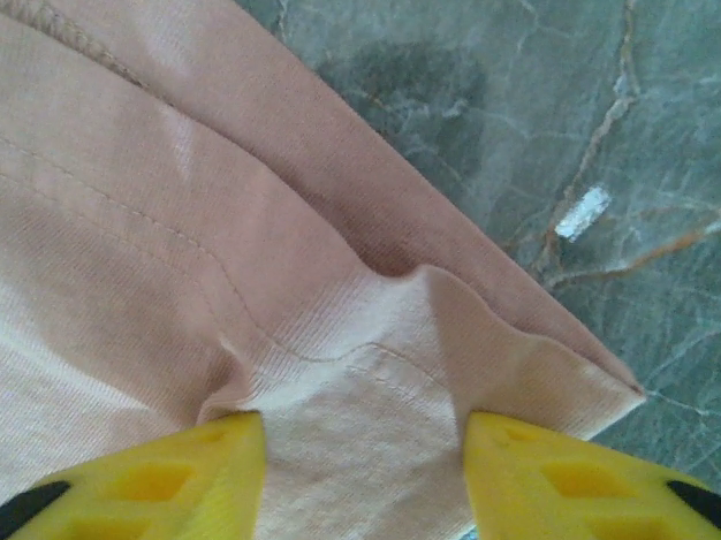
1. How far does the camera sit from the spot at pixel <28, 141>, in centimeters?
Somewhere near 7.9 cm.
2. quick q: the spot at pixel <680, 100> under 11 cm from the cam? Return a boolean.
True
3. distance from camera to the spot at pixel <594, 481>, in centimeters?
It's 7.0 cm away.
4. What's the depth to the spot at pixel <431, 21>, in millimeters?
About 70 mm from the camera.
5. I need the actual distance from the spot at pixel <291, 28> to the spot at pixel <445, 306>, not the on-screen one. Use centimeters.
I get 5.3 cm.
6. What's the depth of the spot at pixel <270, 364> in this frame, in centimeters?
Around 7.9 cm.
